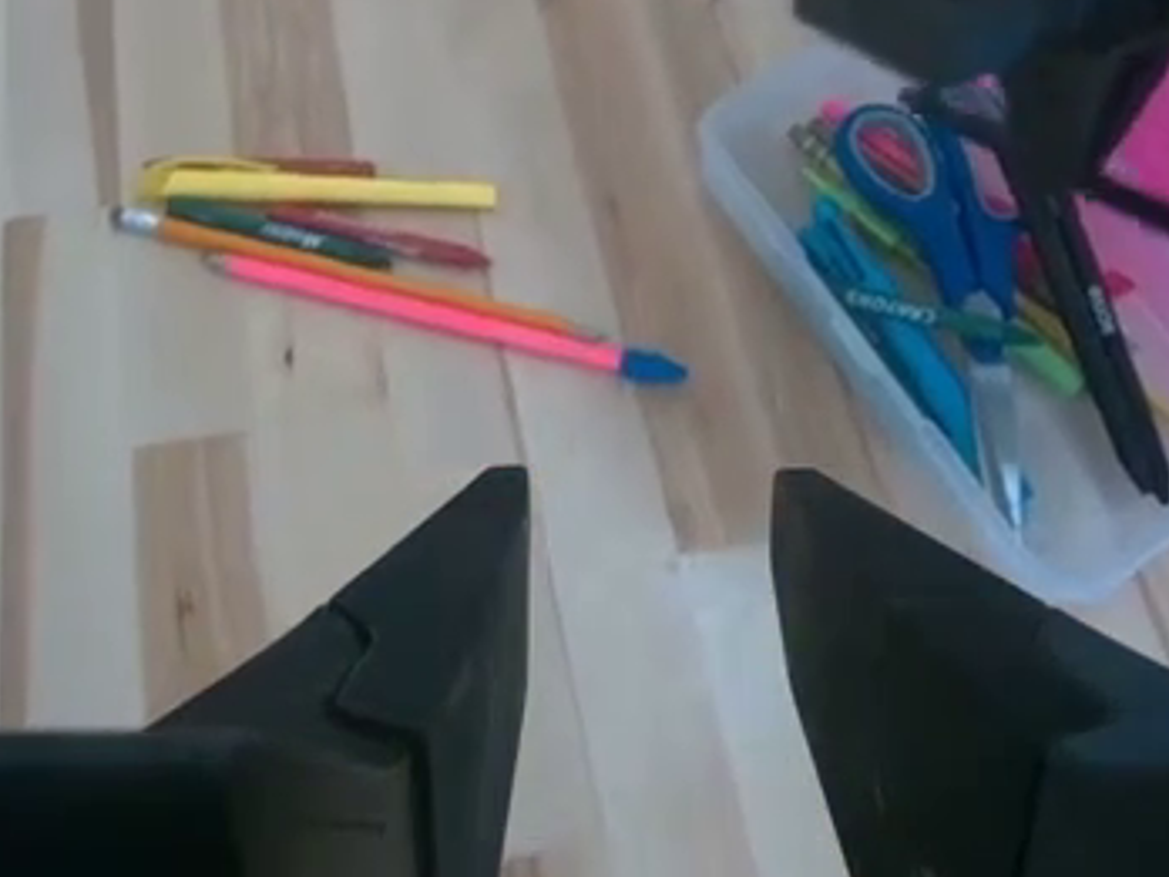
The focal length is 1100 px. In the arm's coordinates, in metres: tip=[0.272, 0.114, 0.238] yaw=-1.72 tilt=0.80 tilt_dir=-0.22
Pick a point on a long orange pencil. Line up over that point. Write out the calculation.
Long orange pencil: pixel (139, 220)
Where the gripper would land: (528, 734)
Gap right in the image ≈ -0.149 m
Gap up in the image ≈ 0.181 m
Image right, in the arm's axes = (cos(yaw), sin(yaw)) = (cos(-1.72), sin(-1.72)) = (-0.149, -0.989)
Image up, in the arm's axes = (-sin(yaw), cos(yaw)) = (0.989, -0.149)
Move = gap right × image right + gap up × image up = -0.149 × (-0.149, -0.989) + 0.181 × (0.989, -0.149) = (0.201, 0.120) m
New position = tip + move = (0.272, 0.114) + (0.201, 0.120) = (0.473, 0.234) m
Length of the move = √(0.201² + 0.120²) = 0.234 m
Lined up before moving (within 0.02 m)? 0.234 ≥ 0.02, so no
